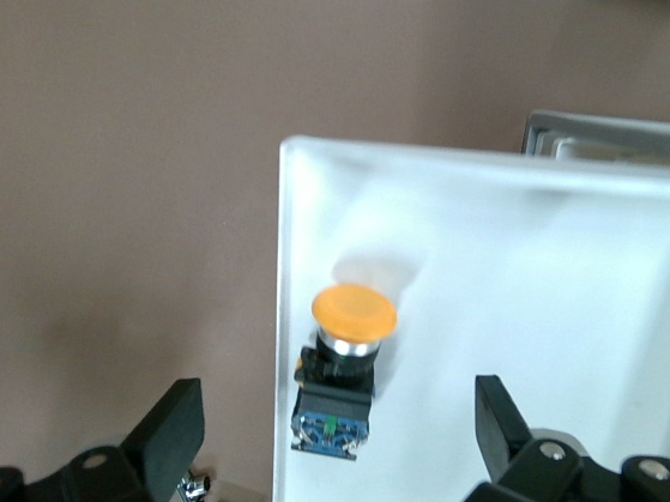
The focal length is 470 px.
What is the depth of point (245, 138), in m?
0.420
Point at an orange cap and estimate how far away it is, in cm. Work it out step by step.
Location: (351, 313)
Opposite edges: (313, 313), (396, 313)
Span in the image = 396 − 313 = 83 px
Physical span ≈ 3.8 cm
Distance from the camera = focal length × physical span / span in the image = 470 × 3.8 / 83 = 21.5 cm
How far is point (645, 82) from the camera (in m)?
0.401
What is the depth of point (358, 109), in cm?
41.2
